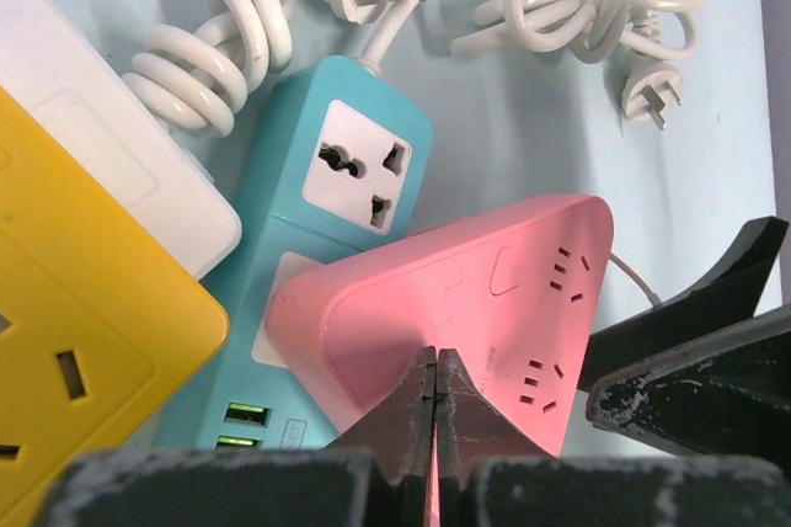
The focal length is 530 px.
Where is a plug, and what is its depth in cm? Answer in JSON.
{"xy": [656, 80], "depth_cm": 30.2}
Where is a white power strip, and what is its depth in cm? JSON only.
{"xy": [14, 33], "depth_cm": 11.9}
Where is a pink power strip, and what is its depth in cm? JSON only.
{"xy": [481, 288], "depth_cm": 16.4}
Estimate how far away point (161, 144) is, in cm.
13.8
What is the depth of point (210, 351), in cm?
9.2
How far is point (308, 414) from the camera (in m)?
0.160
